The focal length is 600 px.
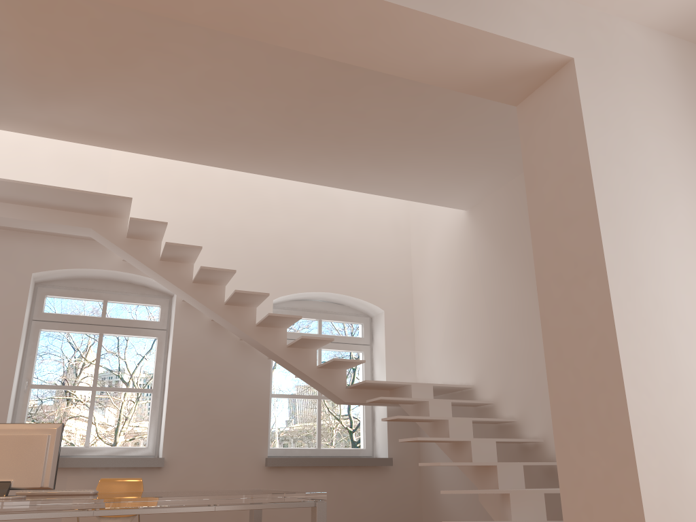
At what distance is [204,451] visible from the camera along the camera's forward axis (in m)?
5.66

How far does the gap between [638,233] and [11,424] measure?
369cm

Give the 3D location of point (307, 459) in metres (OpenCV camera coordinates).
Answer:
(-0.40, 1.95, 5.93)

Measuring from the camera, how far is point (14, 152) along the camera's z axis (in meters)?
5.83

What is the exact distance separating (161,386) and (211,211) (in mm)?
1873

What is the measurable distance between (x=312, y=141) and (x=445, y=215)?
224cm

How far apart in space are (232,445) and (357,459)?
127cm

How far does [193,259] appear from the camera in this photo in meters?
5.36

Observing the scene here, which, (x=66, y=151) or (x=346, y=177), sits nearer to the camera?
(x=346, y=177)

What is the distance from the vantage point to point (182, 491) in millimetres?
4311

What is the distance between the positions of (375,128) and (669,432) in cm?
294

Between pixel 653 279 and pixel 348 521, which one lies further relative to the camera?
pixel 348 521

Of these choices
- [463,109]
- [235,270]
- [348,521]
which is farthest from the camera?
[348,521]

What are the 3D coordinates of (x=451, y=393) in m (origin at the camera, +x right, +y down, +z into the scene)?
(1.04, 1.33, 6.04)

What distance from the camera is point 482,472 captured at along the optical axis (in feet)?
14.2

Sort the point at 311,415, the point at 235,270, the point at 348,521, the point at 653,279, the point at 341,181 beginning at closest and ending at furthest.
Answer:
the point at 653,279 < the point at 235,270 < the point at 341,181 < the point at 348,521 < the point at 311,415

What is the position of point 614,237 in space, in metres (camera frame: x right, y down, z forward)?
(1.30, -0.11, 2.95)

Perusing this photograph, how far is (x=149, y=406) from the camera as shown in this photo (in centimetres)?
756

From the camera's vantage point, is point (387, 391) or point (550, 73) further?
point (387, 391)

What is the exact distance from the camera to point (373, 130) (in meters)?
4.71

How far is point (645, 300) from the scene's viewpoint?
2904 millimetres

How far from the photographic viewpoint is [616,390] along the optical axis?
273 centimetres

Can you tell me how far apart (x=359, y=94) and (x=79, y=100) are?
200cm
